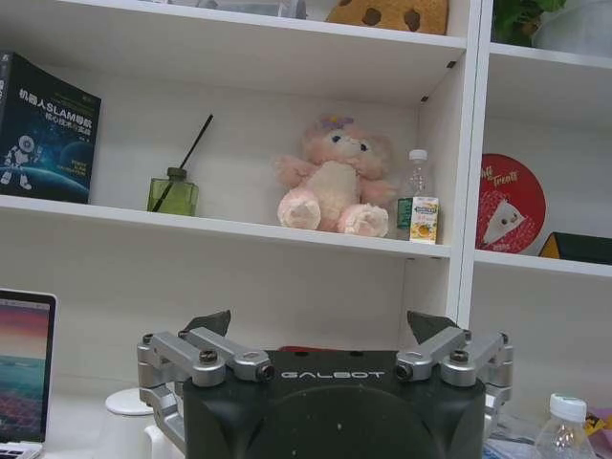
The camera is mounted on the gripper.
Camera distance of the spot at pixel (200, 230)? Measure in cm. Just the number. 57.8
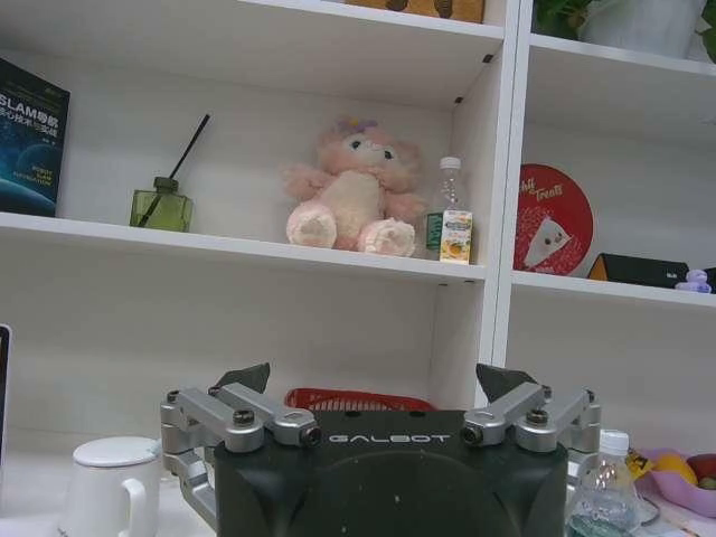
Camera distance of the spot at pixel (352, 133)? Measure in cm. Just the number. 72.5
